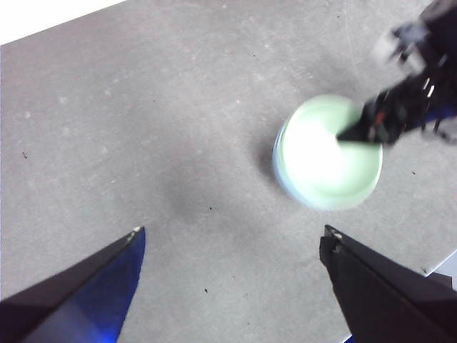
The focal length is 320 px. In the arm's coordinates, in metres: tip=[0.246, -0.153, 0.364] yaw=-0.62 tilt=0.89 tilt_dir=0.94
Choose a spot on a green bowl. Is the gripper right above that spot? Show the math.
Green bowl: at (327, 173)
Going straight down, the gripper lands at: (232, 325)
Gap right in the picture ≈ 0.131 m
Gap up in the picture ≈ 0.178 m
Picture right, in the arm's axes = (cos(yaw), sin(yaw)) = (cos(-0.62), sin(-0.62)) = (0.814, -0.581)
Picture up, in the arm's axes = (-sin(yaw), cos(yaw)) = (0.581, 0.814)
Move = gap right × picture right + gap up × picture up = 0.131 × (0.814, -0.581) + 0.178 × (0.581, 0.814) = (0.210, 0.069) m
Goal = tip + move = (0.246, -0.153) + (0.210, 0.069) = (0.456, -0.084) m
Length of the move = √(0.210² + 0.069²) = 0.221 m
Lined up (within 0.02 m)? 0.221 ≥ 0.02, so no
